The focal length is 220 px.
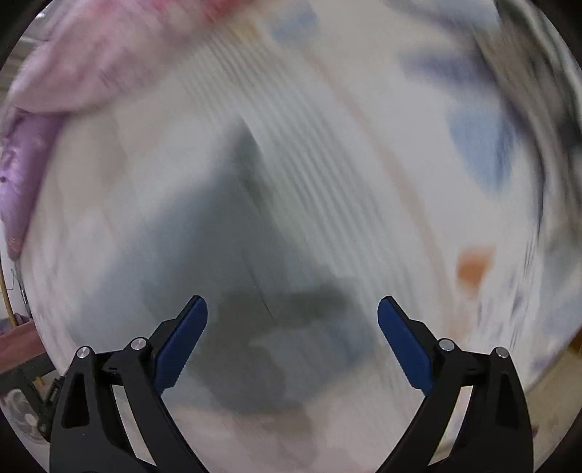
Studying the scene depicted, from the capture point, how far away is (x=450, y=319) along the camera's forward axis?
6.76 inches

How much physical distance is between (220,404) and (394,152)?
1.147 ft

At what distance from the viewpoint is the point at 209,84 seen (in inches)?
7.38

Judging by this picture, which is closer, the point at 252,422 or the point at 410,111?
the point at 410,111

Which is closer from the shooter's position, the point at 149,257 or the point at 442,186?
the point at 442,186

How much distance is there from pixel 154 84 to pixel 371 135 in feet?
0.880

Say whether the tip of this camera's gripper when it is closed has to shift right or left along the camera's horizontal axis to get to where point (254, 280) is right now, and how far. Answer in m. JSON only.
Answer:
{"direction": "left", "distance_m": 0.035}

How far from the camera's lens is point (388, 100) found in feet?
0.530

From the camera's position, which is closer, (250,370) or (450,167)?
(450,167)

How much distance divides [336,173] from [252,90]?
118mm

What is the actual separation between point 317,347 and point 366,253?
10.0 cm

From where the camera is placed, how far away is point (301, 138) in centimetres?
17.9

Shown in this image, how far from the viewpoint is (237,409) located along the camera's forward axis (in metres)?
0.226

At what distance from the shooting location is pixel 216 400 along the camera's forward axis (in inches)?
8.99

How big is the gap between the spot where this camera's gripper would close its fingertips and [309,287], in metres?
0.063

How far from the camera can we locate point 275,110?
18.0 centimetres

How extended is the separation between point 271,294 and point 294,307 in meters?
0.024

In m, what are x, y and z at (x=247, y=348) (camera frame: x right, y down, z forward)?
(-0.044, 0.112, 0.208)

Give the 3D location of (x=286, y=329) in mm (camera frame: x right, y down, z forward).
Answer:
(-5, 83, 197)

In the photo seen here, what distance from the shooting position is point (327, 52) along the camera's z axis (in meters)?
0.165

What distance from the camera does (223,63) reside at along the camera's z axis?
0.182 meters

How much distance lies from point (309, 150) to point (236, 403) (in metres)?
0.299

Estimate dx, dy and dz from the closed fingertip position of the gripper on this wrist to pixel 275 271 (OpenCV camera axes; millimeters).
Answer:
(-15, -9, 65)

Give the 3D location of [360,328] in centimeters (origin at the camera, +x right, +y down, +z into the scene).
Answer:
(6.3, 8.2, 18.8)

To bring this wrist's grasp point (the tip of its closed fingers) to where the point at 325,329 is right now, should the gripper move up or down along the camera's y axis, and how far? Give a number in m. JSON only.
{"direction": "down", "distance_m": 0.046}
